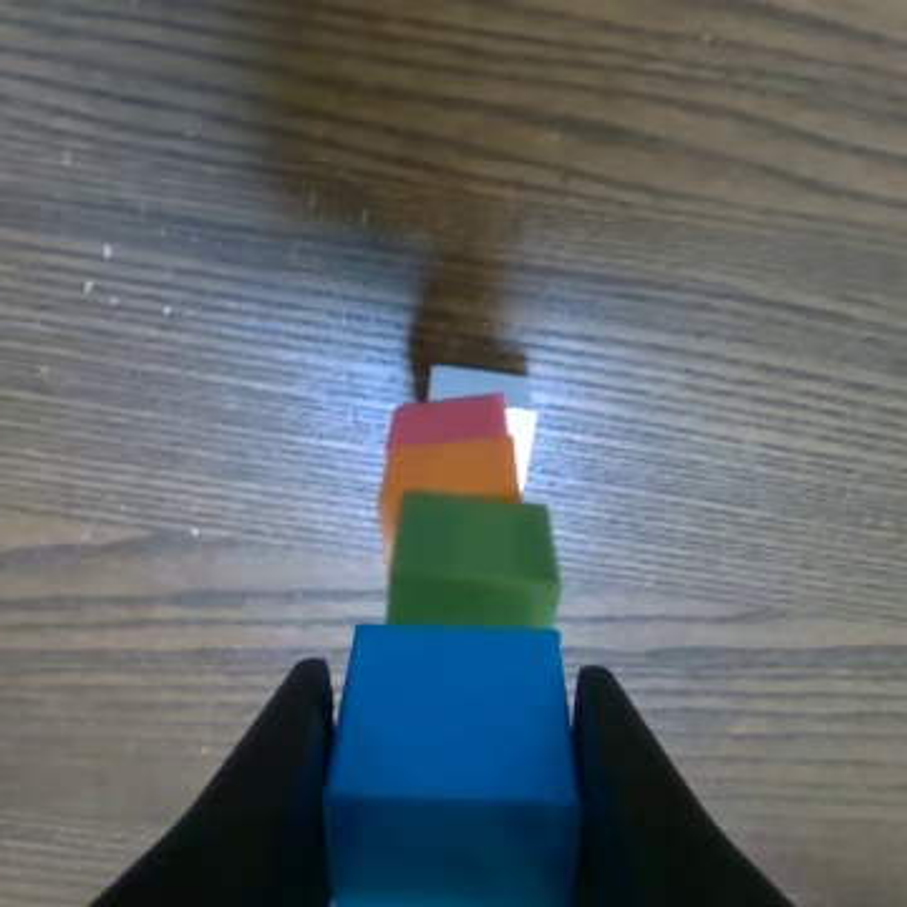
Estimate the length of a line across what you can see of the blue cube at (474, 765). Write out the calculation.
Physical size: about 2.4 cm
Edge pixels: (331, 765), (573, 765)
Size in the image = 573 - 331 = 242 px
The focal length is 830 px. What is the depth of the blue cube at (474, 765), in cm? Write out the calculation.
Distance from the camera = focal length * physical size / size in the image = 830 * 2.4 / 242 = 8.2 cm
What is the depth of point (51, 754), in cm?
27.4
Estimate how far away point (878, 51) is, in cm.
18.8
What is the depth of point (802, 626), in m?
0.247
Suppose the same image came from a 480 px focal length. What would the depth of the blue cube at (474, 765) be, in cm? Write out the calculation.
Distance from the camera = focal length * physical size / size in the image = 480 * 2.4 / 242 = 4.8 cm
